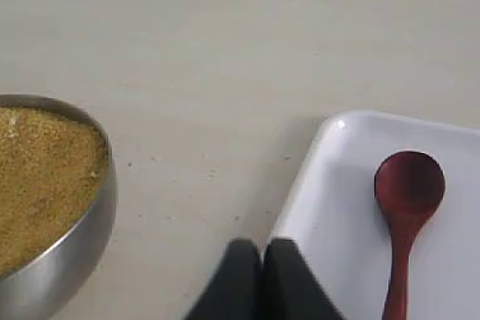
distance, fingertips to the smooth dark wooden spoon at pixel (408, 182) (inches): 10.8
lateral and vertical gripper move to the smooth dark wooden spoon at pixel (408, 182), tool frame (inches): right: 3.5, down: 3.9
